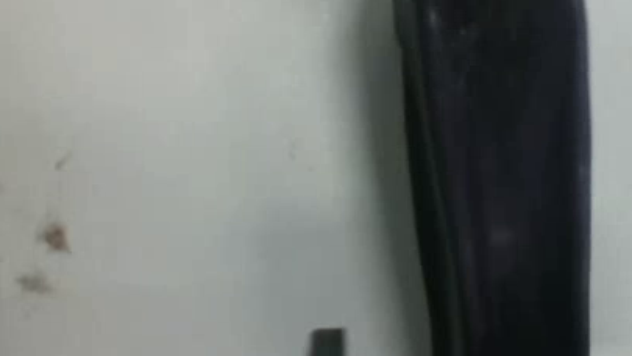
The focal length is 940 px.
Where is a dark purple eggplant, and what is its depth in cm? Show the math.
Position in the image: (489, 8)
Opposite edges: (414, 192), (588, 175)
Size in pixels = √((588 - 414)² + (192 - 175)²) = 175 px
Actual size ≈ 4.0 cm
Depth = focal length × actual size / size in pixels = 940 × 4.0 / 175 = 21.5 cm
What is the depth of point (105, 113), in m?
0.230
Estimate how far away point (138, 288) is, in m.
0.226
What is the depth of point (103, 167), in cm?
22.9
